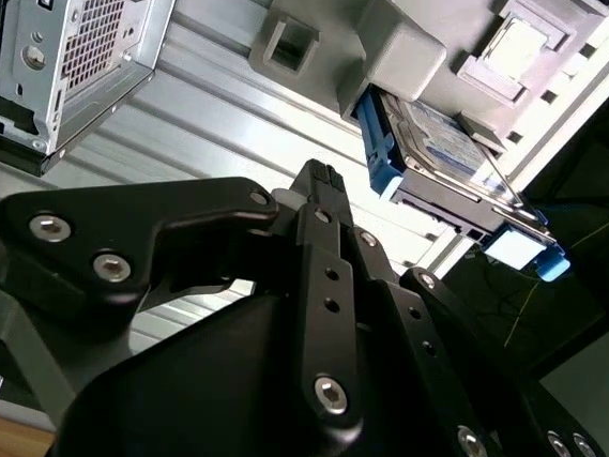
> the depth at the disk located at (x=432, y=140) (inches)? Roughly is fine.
About 10in from the camera.
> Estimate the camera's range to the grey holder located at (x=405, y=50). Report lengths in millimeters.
I'd say 187mm.
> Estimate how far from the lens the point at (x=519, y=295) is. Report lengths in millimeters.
It's 1558mm away.
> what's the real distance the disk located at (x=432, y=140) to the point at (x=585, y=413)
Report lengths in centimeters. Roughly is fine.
Close to 183cm.
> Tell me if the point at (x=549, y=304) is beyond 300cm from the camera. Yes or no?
No
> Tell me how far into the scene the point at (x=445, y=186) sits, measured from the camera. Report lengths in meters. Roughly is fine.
It's about 0.22m away.
